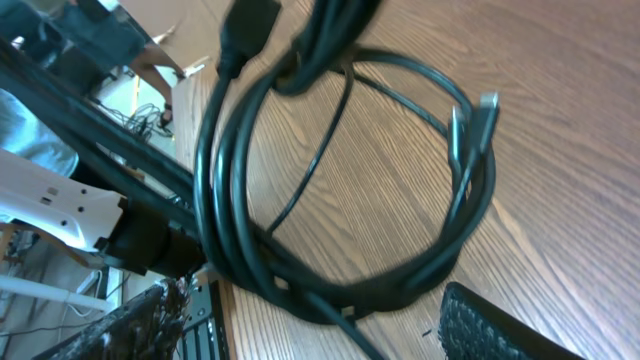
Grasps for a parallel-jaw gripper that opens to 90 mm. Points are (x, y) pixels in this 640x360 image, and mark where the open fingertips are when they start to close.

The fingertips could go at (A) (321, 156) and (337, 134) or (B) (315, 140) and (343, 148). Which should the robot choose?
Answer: B

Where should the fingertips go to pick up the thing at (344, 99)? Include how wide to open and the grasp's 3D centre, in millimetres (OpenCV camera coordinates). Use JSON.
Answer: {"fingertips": [[314, 145], [342, 150]], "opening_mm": 52, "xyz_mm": [17, -46, 501]}

